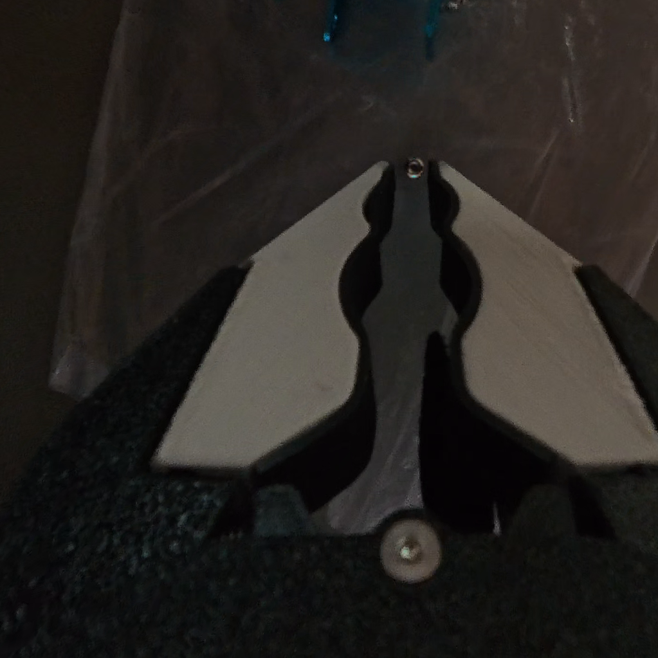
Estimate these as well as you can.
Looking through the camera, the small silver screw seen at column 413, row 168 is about 14.9 cm away.
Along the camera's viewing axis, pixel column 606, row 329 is 7.7 cm out.
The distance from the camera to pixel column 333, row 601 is 5.5 cm.
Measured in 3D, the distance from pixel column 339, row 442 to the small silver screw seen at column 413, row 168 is 10.0 cm.
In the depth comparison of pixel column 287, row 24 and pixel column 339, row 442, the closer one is pixel column 339, row 442.
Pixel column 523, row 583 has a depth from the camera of 5.3 cm.
